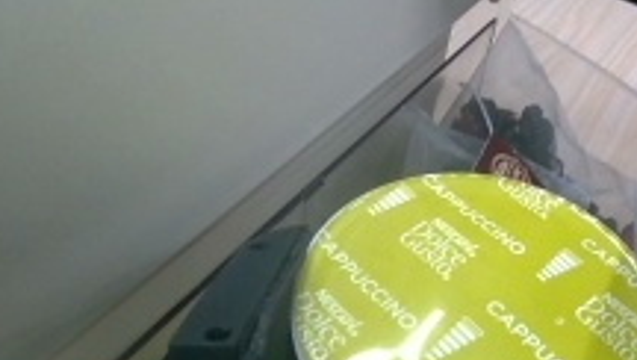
does the spot at (x=352, y=320) exceed 9 centimeters in distance from the camera
nope
camera to the capsule at (x=485, y=329) distance pls
Report lengths in centimetres. Round it. Digits only.
7
am i right that the spot at (x=293, y=7) is further from camera than the spot at (x=455, y=219)
yep
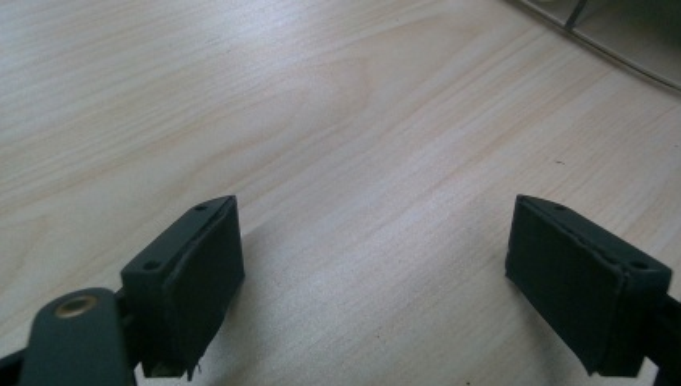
does the container at (x=612, y=49) exceed 30 centimeters in distance from the camera
nope
camera to the spot at (x=168, y=267) distance pls
Report lengths in centimetres. Round it. Digits only.
6
am i right that the spot at (x=457, y=238) is further from camera than the spot at (x=570, y=107)
nope
